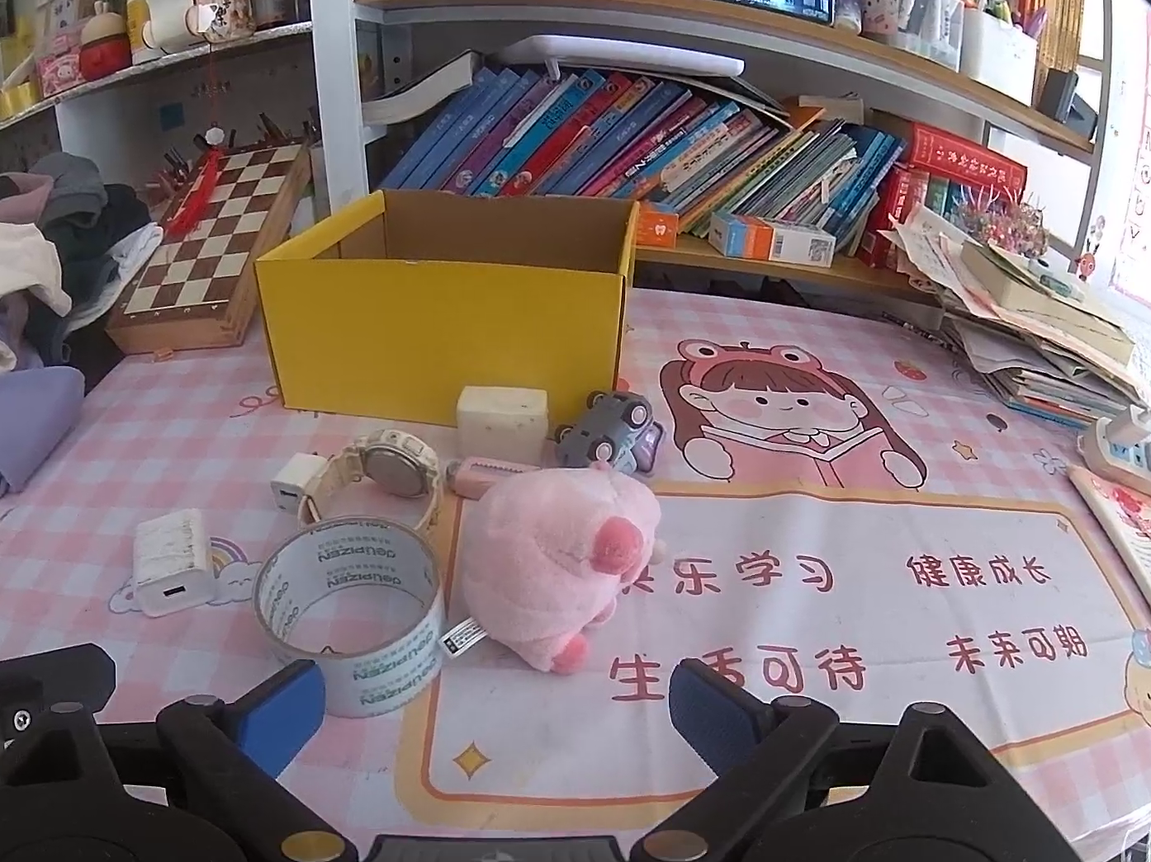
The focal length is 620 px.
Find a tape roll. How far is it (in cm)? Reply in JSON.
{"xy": [328, 558], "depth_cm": 29.3}
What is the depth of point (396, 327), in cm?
37.1
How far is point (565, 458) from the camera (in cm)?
34.9
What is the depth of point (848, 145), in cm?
54.2
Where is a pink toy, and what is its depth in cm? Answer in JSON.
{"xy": [552, 543], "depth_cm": 23.5}
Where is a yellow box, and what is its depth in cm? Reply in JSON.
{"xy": [414, 297], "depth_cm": 35.4}
